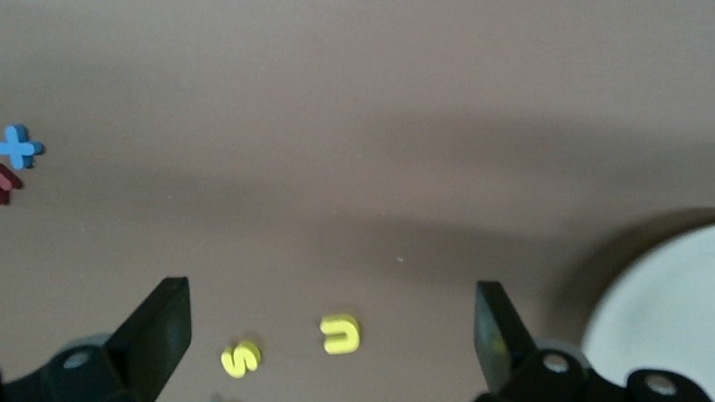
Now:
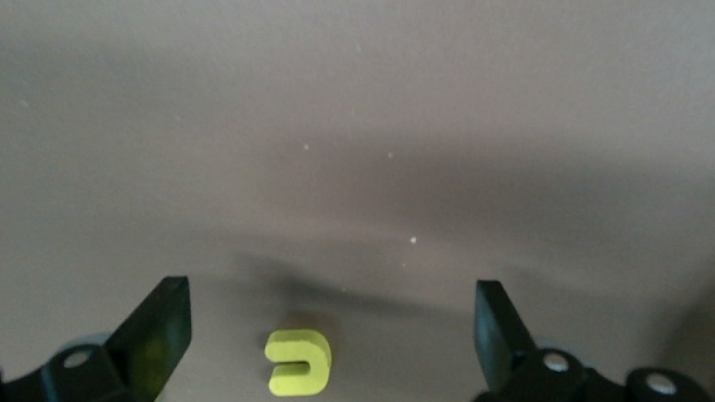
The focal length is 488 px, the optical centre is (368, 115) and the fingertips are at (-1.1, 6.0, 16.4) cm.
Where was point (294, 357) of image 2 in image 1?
[337, 331]
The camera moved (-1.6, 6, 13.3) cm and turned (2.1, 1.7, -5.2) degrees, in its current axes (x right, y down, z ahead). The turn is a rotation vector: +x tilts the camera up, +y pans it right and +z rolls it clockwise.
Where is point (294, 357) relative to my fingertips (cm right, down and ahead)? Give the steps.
Same point in image 1: (337, 331)
Lens distortion: small
With the camera's turn undone = (337, 331) rotated by (-2.1, -1.7, 5.2) degrees = (301, 349)
Shift in y = 349 - 357 = -8 px, too small to triangulate
Depth by eye ~ 18.8 cm
Right of the camera = (x - centre x) * depth / focal length = (294 - 368) * 18.8 / 488 = -2.9 cm
Down from the camera = (y - centre y) * depth / focal length = (357 - 115) * 18.8 / 488 = 9.3 cm
From the fingertips = (right, down, depth) - fingertips = (-2.9, 9.3, 18.8) - (-1.1, 6.0, 16.4) = (-1.8, 3.3, 2.4) cm
Between the fingers? no
